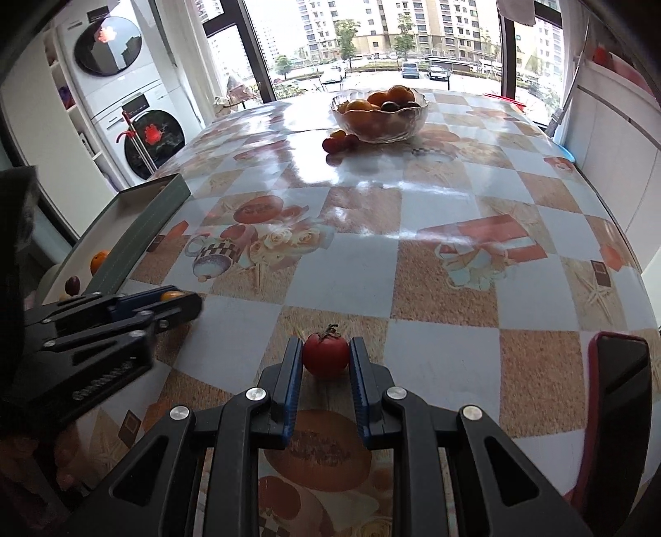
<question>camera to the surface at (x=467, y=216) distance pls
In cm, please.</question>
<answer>17.3 centimeters</answer>
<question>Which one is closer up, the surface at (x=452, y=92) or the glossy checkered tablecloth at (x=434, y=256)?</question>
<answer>the glossy checkered tablecloth at (x=434, y=256)</answer>
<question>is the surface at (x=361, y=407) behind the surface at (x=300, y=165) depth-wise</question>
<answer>no</answer>
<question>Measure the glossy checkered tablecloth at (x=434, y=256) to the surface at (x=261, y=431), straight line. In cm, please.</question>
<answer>14.4 centimeters</answer>
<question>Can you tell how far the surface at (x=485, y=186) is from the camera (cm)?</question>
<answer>19.1 centimeters</answer>
